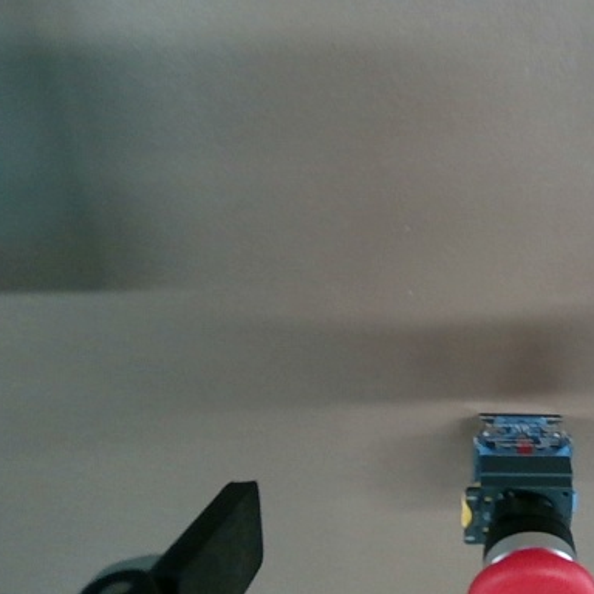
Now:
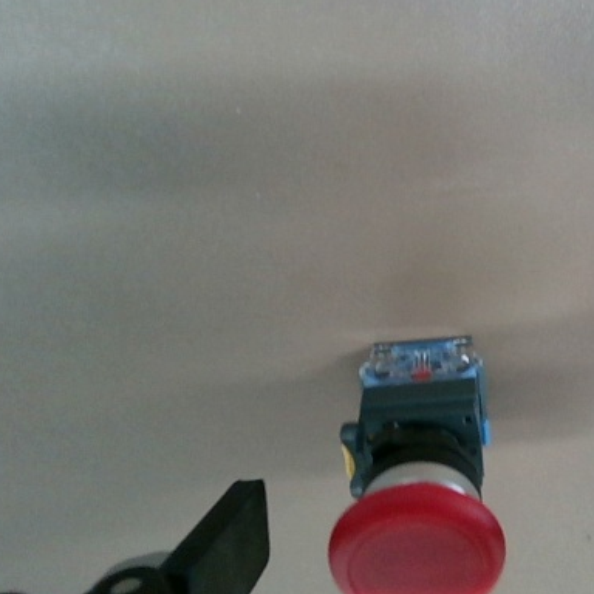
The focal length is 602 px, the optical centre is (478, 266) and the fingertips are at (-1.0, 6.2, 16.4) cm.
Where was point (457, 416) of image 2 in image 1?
[556, 491]
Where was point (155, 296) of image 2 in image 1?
[313, 362]
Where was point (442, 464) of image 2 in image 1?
[551, 534]
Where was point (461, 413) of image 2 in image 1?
[560, 488]
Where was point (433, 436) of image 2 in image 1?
[541, 508]
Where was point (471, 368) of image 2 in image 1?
[564, 447]
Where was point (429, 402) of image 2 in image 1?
[534, 476]
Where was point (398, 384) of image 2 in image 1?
[506, 455]
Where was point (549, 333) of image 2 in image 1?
out of view
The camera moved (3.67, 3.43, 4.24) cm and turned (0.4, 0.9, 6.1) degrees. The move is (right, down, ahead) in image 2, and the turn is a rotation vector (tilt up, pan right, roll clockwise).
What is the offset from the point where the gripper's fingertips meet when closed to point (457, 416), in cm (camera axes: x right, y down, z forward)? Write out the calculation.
In image 1: (556, 491)
Lens distortion: small
Corrected for the turn = (556, 491) rotated by (-0.4, -0.9, -6.1) degrees = (570, 486)
Parallax in x = 570 − 457 = 113 px
Pixels from centre = 570 − 478 = 92 px
Depth = (focal length × move right − pixels from centre × move ahead) ÷ parallax = (602 × 3.67 − 92 × 4.24) ÷ 113 = (2209.34 − 390.08) ÷ 113 = 1819.26 ÷ 113 = 16.1 cm
Right of the camera = (x − centre x) × depth ÷ focal length = (457 − 478) × 16.1 ÷ 602 = -0.6 cm
Down from the camera = (y − centre y) × depth ÷ focal length = (416 − 266) × 16.1 ÷ 602 = 4.0 cm
From the fingertips = (right, down, depth) − fingertips = (-0.6, 4.0, 16.1) − (-1.0, 6.2, 16.4) = (0.4, -2.2, -0.3) cm
Between the fingers? no
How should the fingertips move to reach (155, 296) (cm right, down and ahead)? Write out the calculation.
In image 1: (313, 362)
Lens distortion: small
Corrected for the turn = (313, 362) rotated by (-0.4, -0.9, -6.1) degrees = (314, 384)
Parallax in x = 314 − 155 = 159 px
Pixels from centre = 314 − 478 = -164 px
Depth = (focal length × move right − pixels from centre × move ahead) ÷ parallax = (602 × 3.67 − (-164) × 4.24) ÷ 159 = (2209.34 − (-695.36)) ÷ 159 = 2904.7 ÷ 159 = 18.3 cm
Right of the camera = (x − centre x) × depth ÷ focal length = (155 − 478) × 18.3 ÷ 602 = -9.8 cm
Down from the camera = (y − centre y) × depth ÷ focal length = (296 − 266) × 18.3 ÷ 602 = 0.9 cm
From the fingertips = (right, down, depth) − fingertips = (-9.8, 0.9, 18.3) − (-1.0, 6.2, 16.4) = (-8.8, -5.3, 1.9) cm
Between the fingers? no
